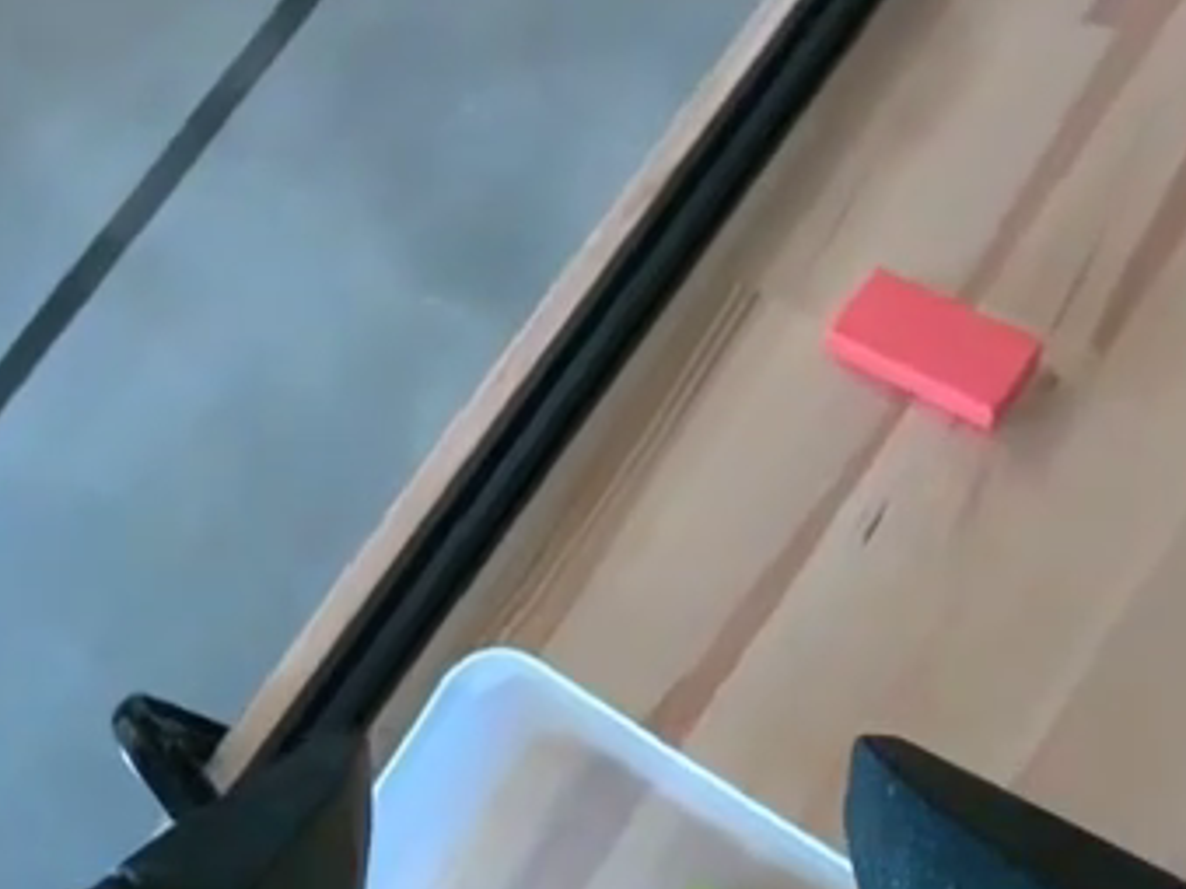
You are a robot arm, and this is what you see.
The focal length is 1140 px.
width (the red block) (cm): 3.5
the red block longest visible dimension (cm): 6.2
